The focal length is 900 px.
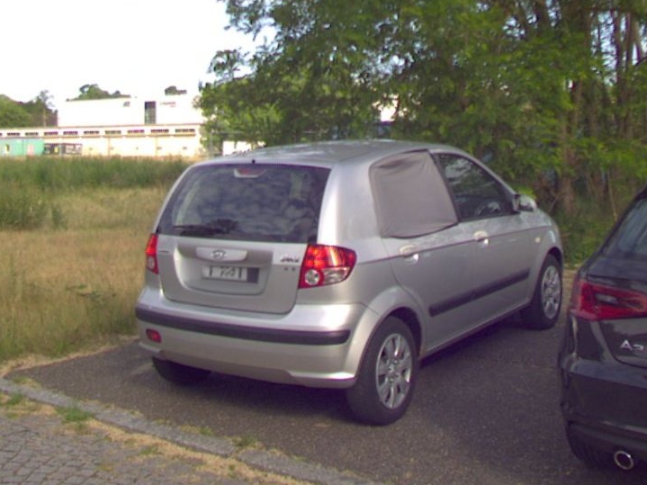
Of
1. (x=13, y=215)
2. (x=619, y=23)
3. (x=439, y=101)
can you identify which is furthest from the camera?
(x=619, y=23)

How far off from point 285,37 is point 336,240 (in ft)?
24.4

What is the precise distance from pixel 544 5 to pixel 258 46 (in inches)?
154

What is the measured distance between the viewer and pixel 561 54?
898 centimetres

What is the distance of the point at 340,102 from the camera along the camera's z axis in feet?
32.5

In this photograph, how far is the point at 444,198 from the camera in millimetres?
5552

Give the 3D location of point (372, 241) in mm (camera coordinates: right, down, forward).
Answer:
(251, -11, 4794)

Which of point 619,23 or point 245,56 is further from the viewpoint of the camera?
point 619,23

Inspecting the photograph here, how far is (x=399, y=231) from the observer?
4.99m

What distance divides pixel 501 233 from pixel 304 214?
5.21ft

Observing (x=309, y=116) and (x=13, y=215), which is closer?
(x=309, y=116)

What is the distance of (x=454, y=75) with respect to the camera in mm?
9644

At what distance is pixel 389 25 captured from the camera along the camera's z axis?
8.50 m

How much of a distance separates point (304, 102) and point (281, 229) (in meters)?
5.16

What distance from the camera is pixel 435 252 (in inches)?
206

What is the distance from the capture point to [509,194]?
255 inches

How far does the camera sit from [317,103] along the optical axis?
32.1ft

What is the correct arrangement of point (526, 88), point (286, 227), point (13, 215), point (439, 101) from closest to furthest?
point (286, 227) < point (526, 88) < point (439, 101) < point (13, 215)

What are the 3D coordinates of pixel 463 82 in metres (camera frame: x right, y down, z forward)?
(1.46, -1.63, 9.38)

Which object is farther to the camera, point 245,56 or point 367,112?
point 245,56

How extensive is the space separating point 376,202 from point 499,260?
4.61 feet

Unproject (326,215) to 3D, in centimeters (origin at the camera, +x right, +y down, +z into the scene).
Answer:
(1, -16, 549)

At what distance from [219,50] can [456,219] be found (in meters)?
6.32
